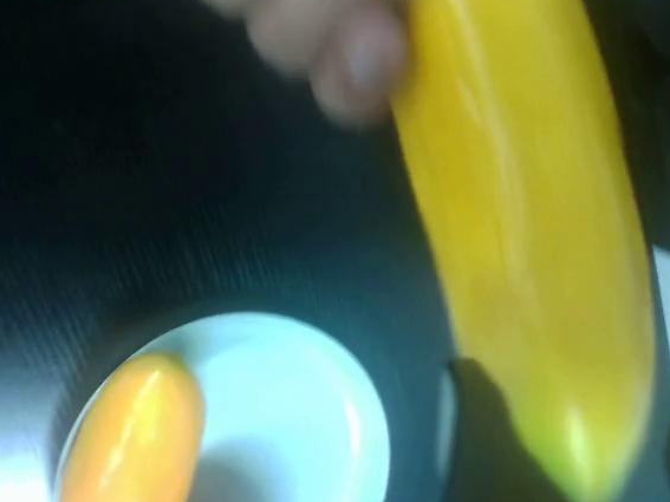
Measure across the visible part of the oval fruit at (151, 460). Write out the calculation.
True size ~ 5.8 cm
Edge pixels: (74, 443), (194, 470)
Size in pixels = sqrt((194 - 74)**2 + (470 - 443)**2) = 123 px
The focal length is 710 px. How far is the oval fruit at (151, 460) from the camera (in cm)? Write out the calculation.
Depth = focal length * true size / size in pixels = 710 * 5.8 / 123 = 33.5 cm
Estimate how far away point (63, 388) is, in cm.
35.9
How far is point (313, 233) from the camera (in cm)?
41.2
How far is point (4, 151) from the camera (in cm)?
33.7
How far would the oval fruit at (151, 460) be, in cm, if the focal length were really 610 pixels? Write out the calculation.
Depth = focal length * true size / size in pixels = 610 * 5.8 / 123 = 28.8 cm
